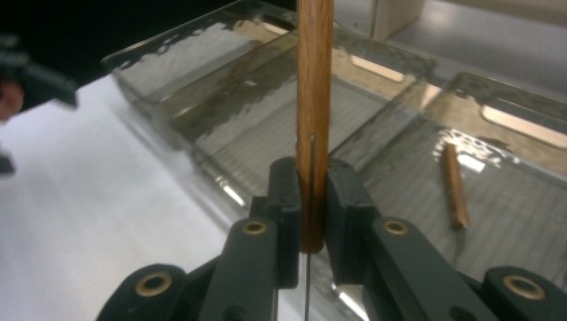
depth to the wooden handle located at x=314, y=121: 3 inches
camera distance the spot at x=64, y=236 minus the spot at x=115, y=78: -3 inches
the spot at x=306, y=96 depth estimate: 3 inches
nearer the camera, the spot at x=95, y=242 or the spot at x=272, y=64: the spot at x=95, y=242
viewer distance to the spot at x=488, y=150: 13 inches
